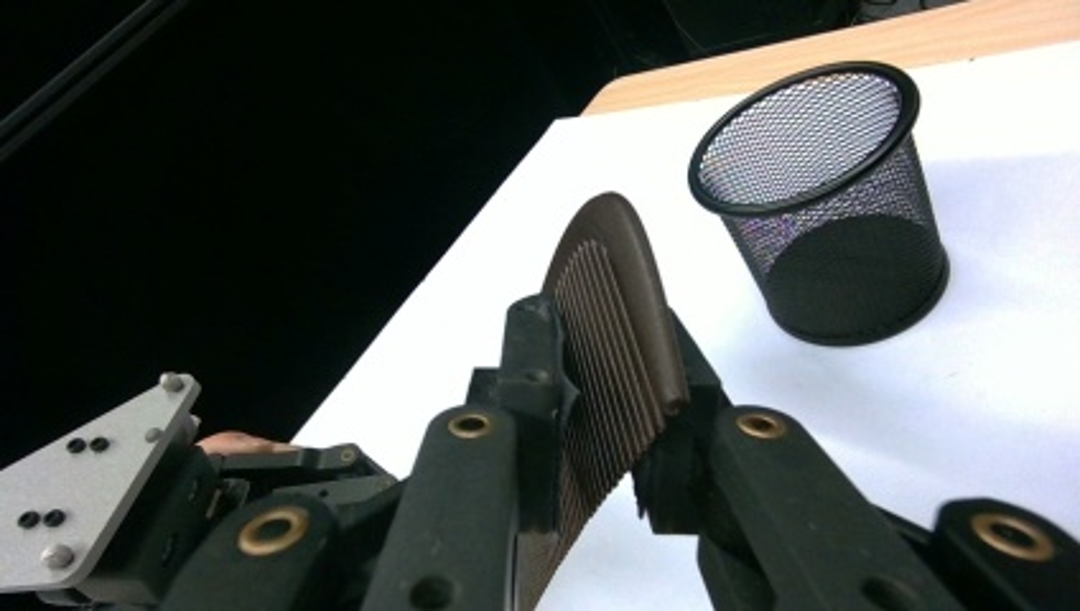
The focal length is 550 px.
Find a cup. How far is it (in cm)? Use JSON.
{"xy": [826, 128], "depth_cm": 25.2}
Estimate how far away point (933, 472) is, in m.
0.210
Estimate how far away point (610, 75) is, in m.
1.523
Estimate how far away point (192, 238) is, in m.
1.017
